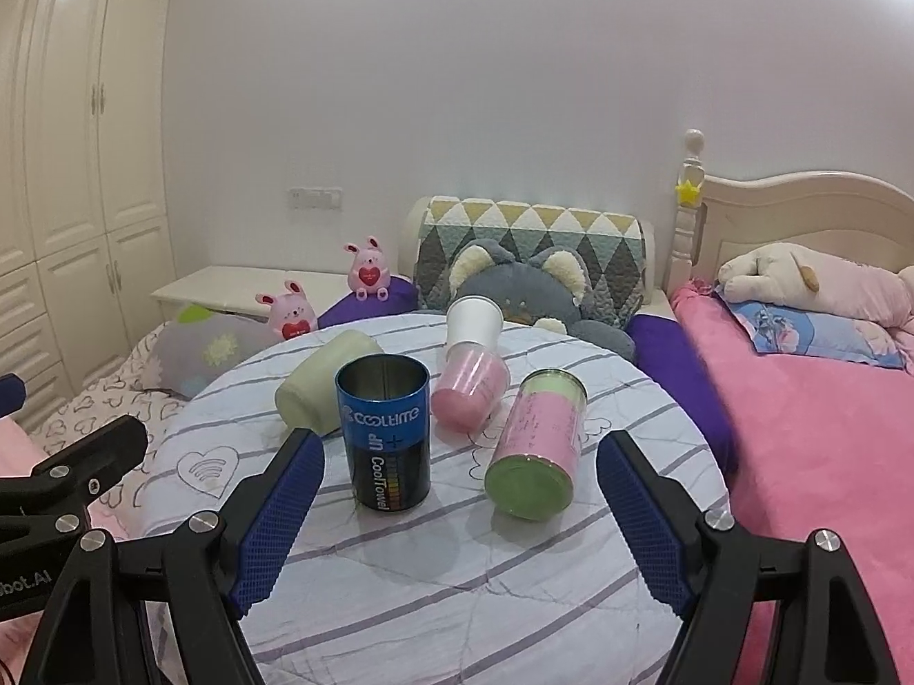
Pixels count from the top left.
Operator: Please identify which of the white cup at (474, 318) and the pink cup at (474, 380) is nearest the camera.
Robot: Weighing the white cup at (474, 318) against the pink cup at (474, 380) for camera distance, the nearer is the pink cup.
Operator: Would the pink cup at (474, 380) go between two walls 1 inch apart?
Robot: no
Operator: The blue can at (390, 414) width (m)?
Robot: In reality, the blue can at (390, 414) is 0.060 metres wide.
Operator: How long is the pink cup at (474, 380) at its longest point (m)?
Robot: The maximum extent of the pink cup at (474, 380) is roughly 0.086 metres.
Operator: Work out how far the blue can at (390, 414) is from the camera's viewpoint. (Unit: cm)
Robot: The estimated depth of the blue can at (390, 414) from the camera is 26.5 centimetres.
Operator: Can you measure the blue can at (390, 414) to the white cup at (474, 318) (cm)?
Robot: The blue can at (390, 414) and the white cup at (474, 318) sit about 26.1 centimetres from each other.
